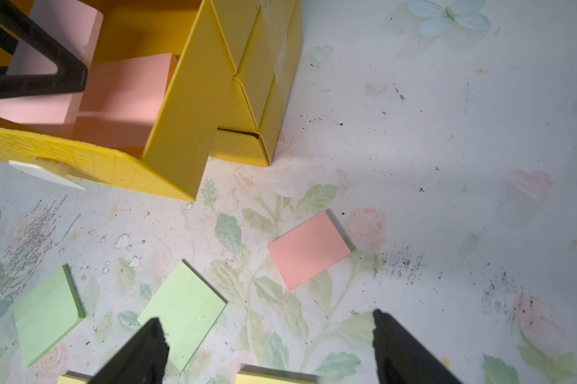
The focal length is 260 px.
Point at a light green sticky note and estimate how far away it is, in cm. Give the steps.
Position in the image: (186, 306)
Edge pixels: (154, 295), (206, 335)
Apparent span = sqrt((206 - 154)**2 + (335 - 295)**2) = 66 px
Real span ~ 7.6 cm
Distance from the camera = focal length * real span / apparent span = 260 * 7.6 / 66 = 29.9 cm
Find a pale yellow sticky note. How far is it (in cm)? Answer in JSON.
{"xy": [252, 381], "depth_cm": 24.8}
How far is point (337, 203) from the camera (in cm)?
30.7
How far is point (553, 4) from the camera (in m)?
0.353
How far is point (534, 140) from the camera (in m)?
0.291
